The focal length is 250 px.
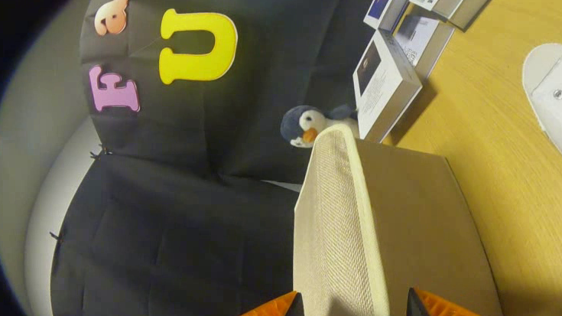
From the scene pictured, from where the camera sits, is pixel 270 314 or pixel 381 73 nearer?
pixel 270 314

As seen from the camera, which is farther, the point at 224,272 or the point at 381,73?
the point at 224,272

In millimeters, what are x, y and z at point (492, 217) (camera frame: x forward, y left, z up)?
(187, -218, -66)

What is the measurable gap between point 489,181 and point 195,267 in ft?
3.140

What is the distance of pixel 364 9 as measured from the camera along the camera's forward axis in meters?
0.610

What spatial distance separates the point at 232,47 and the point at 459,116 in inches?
29.45

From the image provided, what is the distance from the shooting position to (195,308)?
2.318ft

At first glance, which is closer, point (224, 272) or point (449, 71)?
point (449, 71)

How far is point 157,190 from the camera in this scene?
1.072 meters

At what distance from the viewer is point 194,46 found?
77.9 cm

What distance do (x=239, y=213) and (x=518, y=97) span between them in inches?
41.23

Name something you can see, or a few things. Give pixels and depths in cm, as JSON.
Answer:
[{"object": "penguin plush", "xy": [305, 125], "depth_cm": 52.7}, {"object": "wooden table", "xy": [498, 164], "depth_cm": 19.3}]

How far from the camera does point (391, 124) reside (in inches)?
15.64

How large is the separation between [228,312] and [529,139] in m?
0.965

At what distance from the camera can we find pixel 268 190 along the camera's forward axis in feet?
3.841

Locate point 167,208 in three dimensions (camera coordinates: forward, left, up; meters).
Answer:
(1.013, 0.513, -0.223)

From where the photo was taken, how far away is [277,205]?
111.9 centimetres

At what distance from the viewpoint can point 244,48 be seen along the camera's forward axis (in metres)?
0.778
